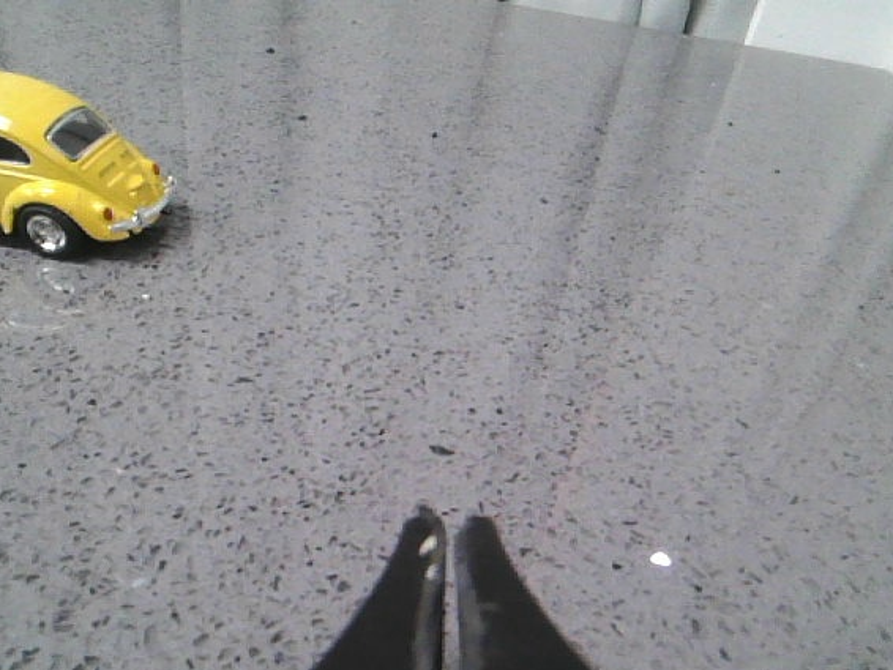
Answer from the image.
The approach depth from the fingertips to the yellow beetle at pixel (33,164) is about 5.8 in.
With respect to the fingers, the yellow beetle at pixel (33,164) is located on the left.
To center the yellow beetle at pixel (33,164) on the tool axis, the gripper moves 4.9 in to the left and 1.7 in up.
